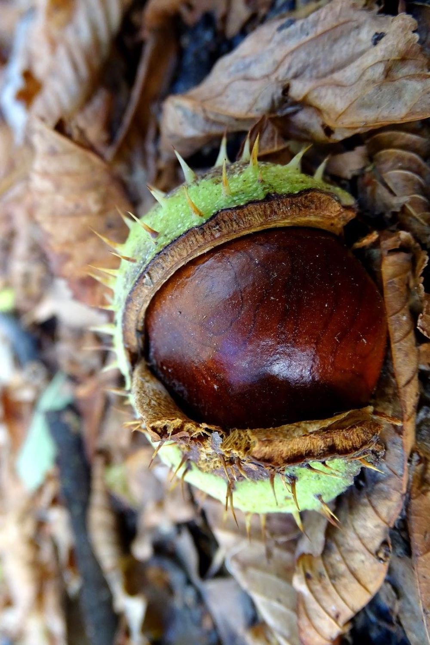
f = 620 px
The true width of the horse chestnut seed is 33 millimetres.
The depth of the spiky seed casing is 83 millimetres.
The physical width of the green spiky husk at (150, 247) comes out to 49 millimetres.
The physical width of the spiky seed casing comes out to 48 millimetres.
